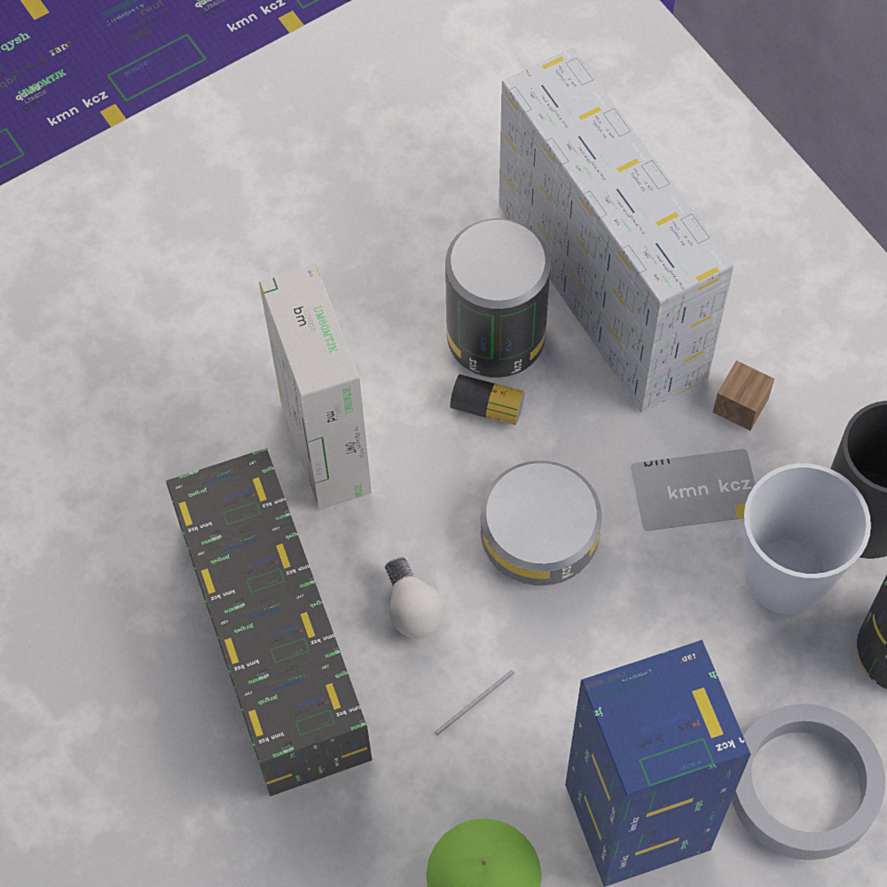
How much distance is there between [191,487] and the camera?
1354mm

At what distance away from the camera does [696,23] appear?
1.95m

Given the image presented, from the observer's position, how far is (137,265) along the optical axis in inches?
59.83

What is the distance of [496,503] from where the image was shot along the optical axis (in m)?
1.39

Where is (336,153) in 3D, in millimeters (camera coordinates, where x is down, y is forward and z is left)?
(-228, 1563, 84)

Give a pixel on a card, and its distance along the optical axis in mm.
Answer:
(693, 489), 1429 mm

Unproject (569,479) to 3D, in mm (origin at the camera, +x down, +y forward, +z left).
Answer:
(25, 1396, -88)

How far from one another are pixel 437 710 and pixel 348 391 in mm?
236

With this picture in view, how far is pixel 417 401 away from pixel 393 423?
25 mm

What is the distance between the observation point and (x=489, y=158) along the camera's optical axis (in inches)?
61.41

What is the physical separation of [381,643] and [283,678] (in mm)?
108

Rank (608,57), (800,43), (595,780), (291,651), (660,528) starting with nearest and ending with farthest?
(595,780), (291,651), (660,528), (608,57), (800,43)

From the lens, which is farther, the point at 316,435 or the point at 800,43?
the point at 800,43

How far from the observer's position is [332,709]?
4.207 ft

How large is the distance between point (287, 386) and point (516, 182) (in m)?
0.26

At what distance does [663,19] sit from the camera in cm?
161.8

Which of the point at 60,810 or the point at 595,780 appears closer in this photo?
the point at 595,780

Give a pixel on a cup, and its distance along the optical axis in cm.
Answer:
(802, 535), 139.8 cm

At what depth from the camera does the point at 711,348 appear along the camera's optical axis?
142.5 centimetres
